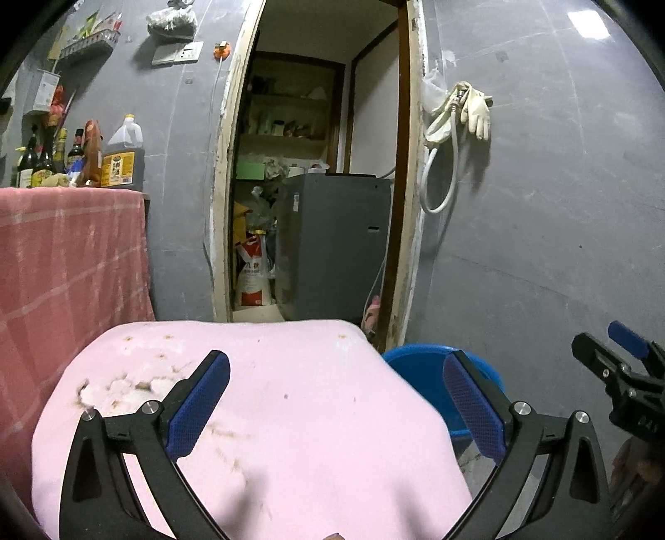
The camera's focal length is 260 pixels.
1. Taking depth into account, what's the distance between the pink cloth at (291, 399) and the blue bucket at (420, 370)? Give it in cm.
I'd say 39.2 cm.
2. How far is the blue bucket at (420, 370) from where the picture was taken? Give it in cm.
I'd estimate 54.1 cm.
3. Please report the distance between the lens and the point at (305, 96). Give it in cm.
The point at (305, 96) sits about 174.1 cm away.
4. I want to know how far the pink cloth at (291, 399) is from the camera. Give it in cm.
Maybe 24.6 cm.
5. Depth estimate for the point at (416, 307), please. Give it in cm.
106.6 cm from the camera.
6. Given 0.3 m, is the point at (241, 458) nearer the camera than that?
Yep
